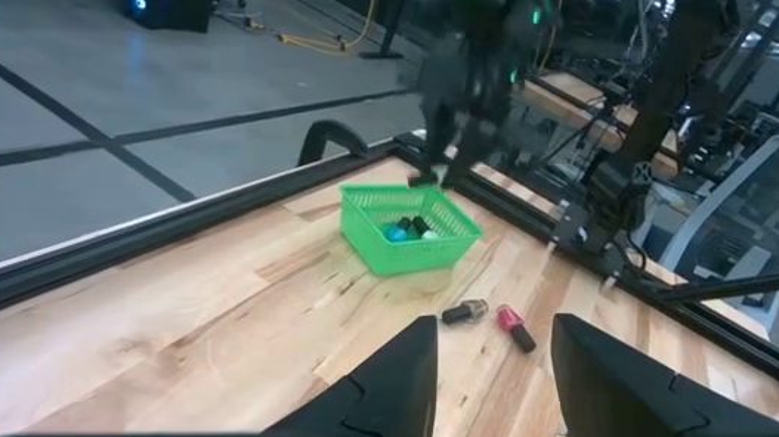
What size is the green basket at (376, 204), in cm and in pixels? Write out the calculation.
Real size ≈ 16.8 cm
Edge pixels: (343, 230), (481, 230)
Apparent size = 481 - 343 = 138 px
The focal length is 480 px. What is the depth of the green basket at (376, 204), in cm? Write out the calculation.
Depth = focal length * real size / apparent size = 480 * 16.8 / 138 = 58.4 cm
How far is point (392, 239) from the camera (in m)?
0.593
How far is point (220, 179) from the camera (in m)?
2.076
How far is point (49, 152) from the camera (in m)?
1.763
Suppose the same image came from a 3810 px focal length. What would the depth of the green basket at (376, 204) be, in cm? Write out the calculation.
Depth = focal length * real size / apparent size = 3810 * 16.8 / 138 = 463.8 cm
